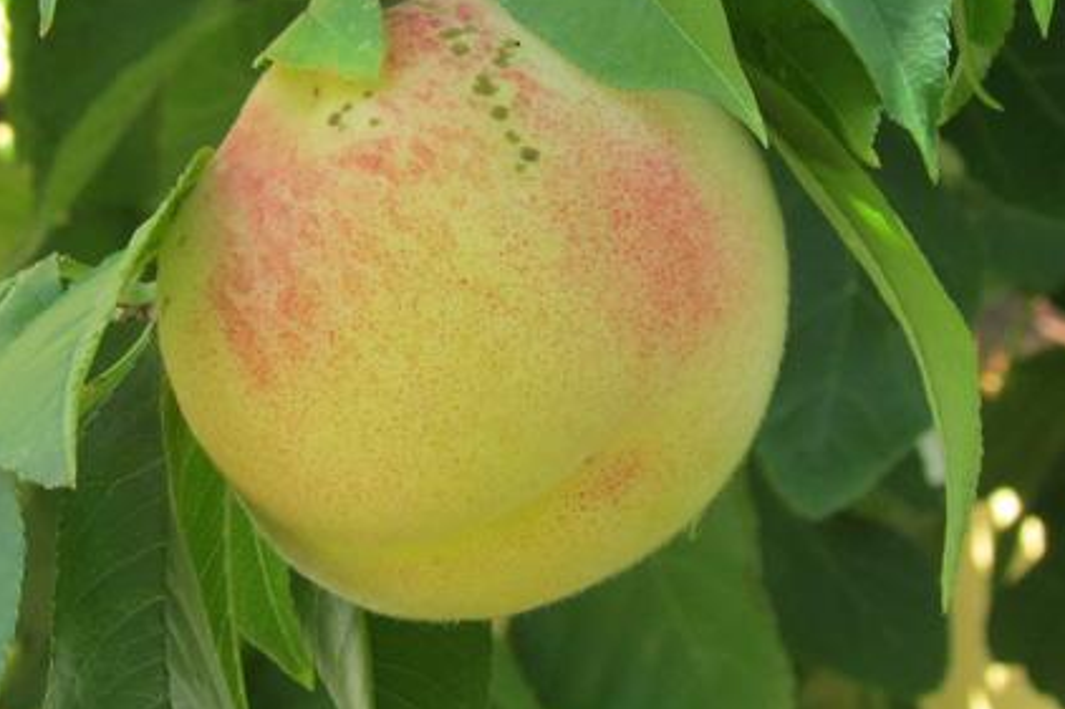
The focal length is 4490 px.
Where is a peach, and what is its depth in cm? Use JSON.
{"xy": [473, 314], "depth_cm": 48.9}
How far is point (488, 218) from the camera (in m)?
0.489
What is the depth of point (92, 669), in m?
0.504
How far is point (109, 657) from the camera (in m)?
0.505
